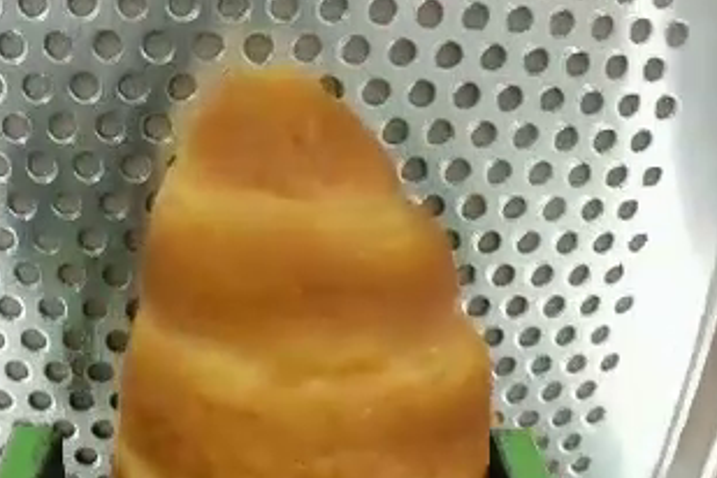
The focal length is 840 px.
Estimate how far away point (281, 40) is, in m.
0.135
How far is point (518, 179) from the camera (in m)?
0.149
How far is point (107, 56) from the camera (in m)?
0.135
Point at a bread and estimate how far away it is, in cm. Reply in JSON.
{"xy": [300, 465], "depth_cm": 11.6}
